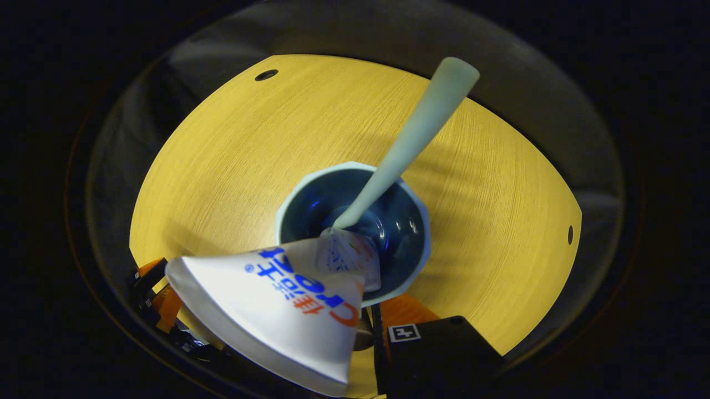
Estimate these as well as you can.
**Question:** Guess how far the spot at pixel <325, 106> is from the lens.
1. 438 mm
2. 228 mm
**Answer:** 2.

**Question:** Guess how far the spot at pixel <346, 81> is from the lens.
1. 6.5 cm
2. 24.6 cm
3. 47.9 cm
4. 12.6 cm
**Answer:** 2.

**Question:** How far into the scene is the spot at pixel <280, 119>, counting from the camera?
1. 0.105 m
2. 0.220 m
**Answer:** 2.

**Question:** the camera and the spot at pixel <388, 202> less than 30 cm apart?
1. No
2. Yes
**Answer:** 2.

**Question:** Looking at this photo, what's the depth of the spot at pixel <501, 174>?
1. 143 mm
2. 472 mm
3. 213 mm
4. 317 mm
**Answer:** 3.

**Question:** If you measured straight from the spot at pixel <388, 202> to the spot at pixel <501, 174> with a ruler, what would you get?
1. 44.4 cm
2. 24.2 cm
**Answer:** 2.

